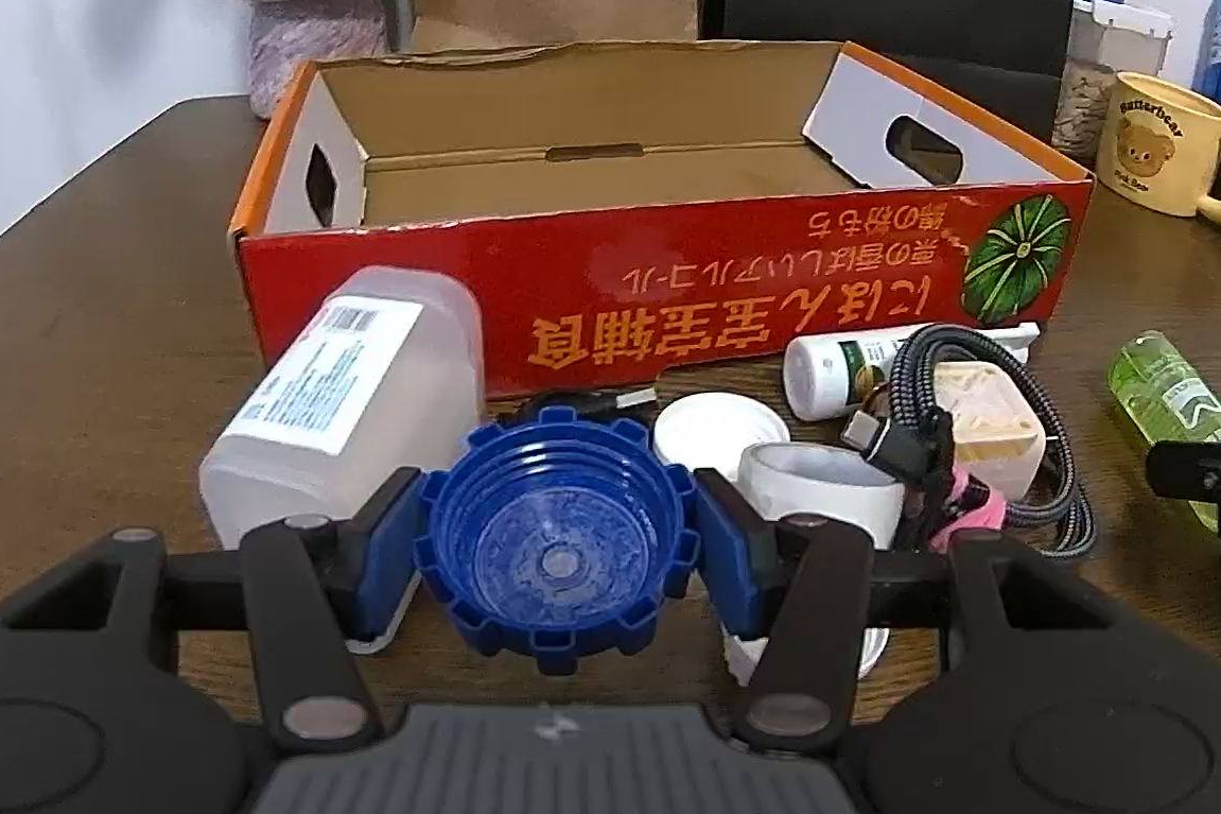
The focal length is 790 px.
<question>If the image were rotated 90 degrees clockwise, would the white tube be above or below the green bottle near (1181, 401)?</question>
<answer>above</answer>
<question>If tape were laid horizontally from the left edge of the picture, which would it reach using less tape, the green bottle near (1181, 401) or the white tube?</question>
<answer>the white tube</answer>
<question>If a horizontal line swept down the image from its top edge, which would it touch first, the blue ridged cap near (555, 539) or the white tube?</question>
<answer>the white tube</answer>
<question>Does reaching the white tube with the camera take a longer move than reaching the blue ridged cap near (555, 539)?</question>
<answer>yes</answer>
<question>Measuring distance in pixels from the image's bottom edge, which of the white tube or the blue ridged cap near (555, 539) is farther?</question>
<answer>the white tube</answer>
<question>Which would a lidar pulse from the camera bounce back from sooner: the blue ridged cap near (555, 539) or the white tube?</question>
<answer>the blue ridged cap</answer>
